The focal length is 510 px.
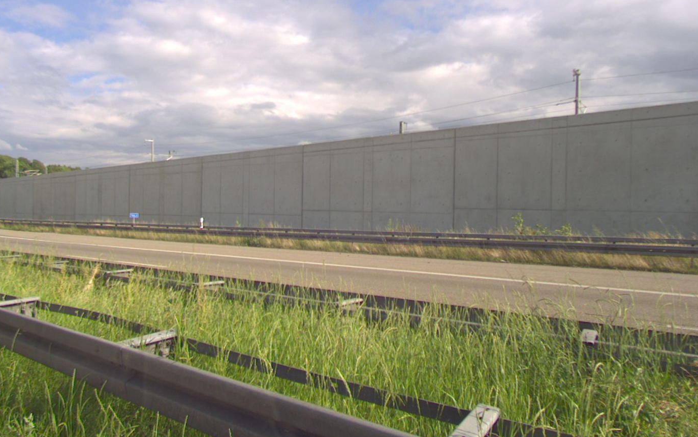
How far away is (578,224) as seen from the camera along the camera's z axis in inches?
894

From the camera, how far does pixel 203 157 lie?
3707 centimetres

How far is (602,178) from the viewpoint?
22.2 meters

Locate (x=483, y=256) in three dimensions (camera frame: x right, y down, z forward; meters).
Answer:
(4.77, 1.30, 18.67)

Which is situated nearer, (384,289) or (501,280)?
(384,289)

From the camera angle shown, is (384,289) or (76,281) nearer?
(76,281)

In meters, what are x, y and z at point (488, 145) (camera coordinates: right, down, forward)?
(6.65, -3.41, 24.87)

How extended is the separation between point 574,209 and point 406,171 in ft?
27.4

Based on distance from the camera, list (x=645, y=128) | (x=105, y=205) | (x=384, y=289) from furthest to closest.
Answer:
(x=105, y=205) → (x=645, y=128) → (x=384, y=289)

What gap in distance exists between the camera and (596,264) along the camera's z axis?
1653cm

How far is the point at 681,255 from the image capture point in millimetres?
15525

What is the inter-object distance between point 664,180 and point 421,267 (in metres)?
11.7

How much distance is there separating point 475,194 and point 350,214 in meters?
7.41

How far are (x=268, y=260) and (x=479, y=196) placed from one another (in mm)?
12110

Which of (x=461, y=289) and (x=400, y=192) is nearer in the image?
(x=461, y=289)

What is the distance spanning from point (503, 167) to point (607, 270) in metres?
9.51

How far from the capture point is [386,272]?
14.0m

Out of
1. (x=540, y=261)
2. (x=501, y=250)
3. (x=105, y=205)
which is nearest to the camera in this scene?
(x=540, y=261)

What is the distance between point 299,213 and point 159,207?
49.5ft

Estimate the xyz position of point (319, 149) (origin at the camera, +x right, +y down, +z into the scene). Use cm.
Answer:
(-181, -411, 3075)

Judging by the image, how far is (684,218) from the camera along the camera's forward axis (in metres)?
20.6

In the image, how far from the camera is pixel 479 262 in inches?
716

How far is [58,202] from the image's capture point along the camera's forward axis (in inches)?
1997
